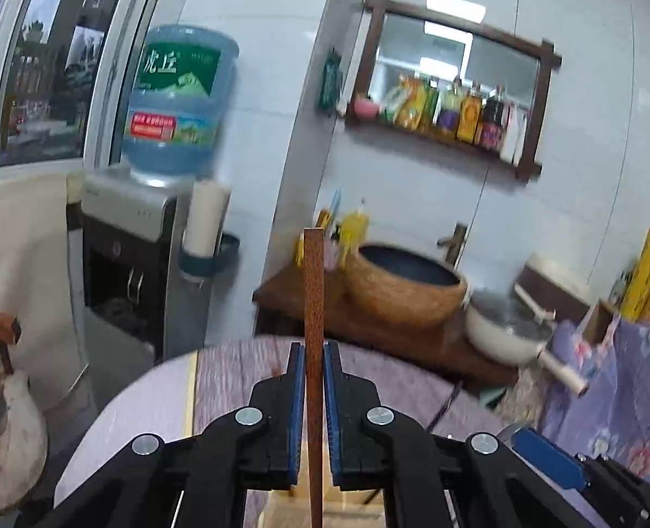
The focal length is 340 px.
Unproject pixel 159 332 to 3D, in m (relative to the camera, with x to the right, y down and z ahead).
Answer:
(-0.437, 0.182, 0.796)

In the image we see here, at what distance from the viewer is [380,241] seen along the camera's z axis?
4.081 ft

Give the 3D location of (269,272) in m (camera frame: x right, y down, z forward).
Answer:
(-0.169, 0.026, 1.002)

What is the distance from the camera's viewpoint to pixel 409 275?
1.113 metres

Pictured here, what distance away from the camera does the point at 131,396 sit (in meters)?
0.431

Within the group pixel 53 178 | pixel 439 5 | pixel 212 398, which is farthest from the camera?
pixel 439 5

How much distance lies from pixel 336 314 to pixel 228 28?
0.891 m

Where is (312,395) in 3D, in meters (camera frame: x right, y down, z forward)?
(-0.004, 0.047, 0.113)

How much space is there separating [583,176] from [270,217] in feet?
3.824

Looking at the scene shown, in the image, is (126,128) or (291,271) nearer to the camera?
(126,128)

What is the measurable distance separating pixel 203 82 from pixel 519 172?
102.5 centimetres

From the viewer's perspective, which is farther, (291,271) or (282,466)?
(291,271)

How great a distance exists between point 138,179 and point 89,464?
0.659 meters

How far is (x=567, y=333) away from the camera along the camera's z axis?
76.5cm

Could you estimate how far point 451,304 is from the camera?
0.874 m

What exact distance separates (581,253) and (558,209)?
21.7 centimetres

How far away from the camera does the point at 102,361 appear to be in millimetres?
850

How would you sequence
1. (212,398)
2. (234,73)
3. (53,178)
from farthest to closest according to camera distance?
(234,73) → (53,178) → (212,398)

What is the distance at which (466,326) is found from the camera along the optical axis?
88.6 cm

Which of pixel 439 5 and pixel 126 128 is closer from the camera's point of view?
pixel 126 128

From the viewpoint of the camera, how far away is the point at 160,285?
741 millimetres

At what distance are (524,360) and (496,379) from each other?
0.309ft

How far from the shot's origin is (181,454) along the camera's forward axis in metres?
0.067
